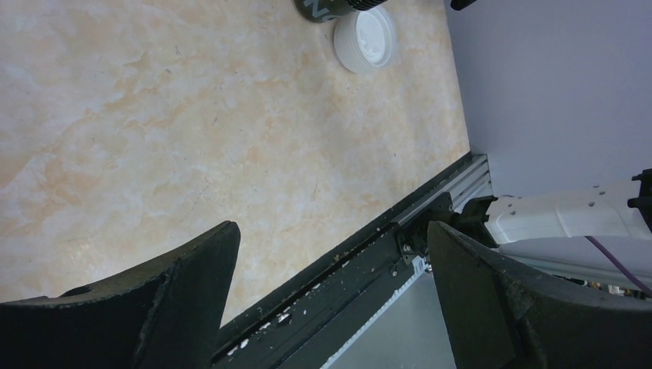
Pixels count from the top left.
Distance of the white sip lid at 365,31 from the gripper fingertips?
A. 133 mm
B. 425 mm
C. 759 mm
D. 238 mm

B. 425 mm

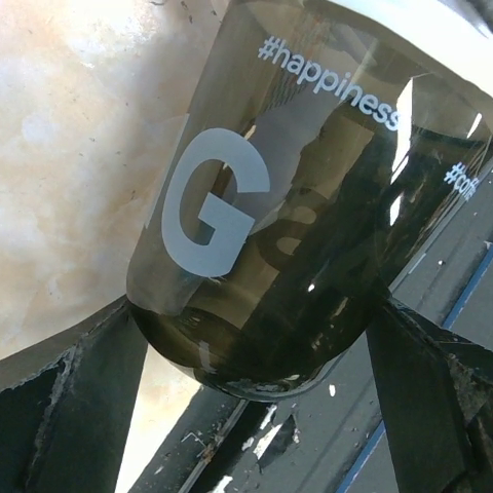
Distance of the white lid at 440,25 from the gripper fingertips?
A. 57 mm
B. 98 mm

B. 98 mm

